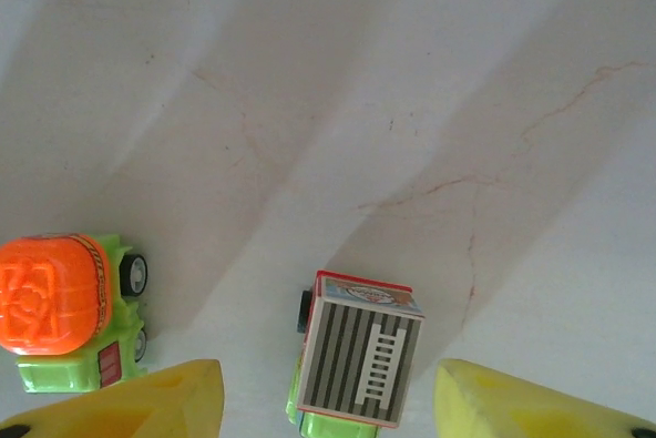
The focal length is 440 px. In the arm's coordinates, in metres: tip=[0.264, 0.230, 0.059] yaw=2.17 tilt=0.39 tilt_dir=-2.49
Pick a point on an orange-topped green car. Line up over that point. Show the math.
Orange-topped green car: pixel (61, 314)
Spot straight below the gripper: (330, 366)
Gap right in the picture ≈ -0.065 m
Gap up in the picture ≈ 0.012 m
Picture right, in the arm's axes = (cos(yaw), sin(yaw)) = (cos(2.17), sin(2.17)) = (-0.564, 0.826)
Picture up, in the arm's axes = (-sin(yaw), cos(yaw)) = (-0.826, -0.564)
Move = gap right × picture right + gap up × picture up = -0.065 × (-0.564, 0.826) + 0.012 × (-0.826, -0.564) = (0.027, -0.060) m
New position = tip + move = (0.264, 0.230) + (0.027, -0.060) = (0.291, 0.170) m
Distance to move = √(0.027² + (-0.060)²) = 0.066 m
Lined up to begin with (within 0.02 m)? 0.066 ≥ 0.02, so no
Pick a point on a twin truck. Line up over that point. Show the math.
Twin truck: pixel (359, 323)
Spot straight below the gripper: (330, 366)
Gap right in the picture ≈ 0.007 m
Gap up in the picture ≈ 0.011 m
Picture right, in the arm's axes = (cos(yaw), sin(yaw)) = (cos(2.17), sin(2.17)) = (-0.564, 0.826)
Picture up, in the arm's axes = (-sin(yaw), cos(yaw)) = (-0.826, -0.564)
Move = gap right × picture right + gap up × picture up = 0.007 × (-0.564, 0.826) + 0.011 × (-0.826, -0.564) = (-0.013, 0.000) m
New position = tip + move = (0.264, 0.230) + (-0.013, 0.000) = (0.251, 0.230) m
Distance to move = √((-0.013)² + 0.000²) = 0.013 m
Lined up to begin with (within 0.02 m)? 0.013 < 0.02, so yes
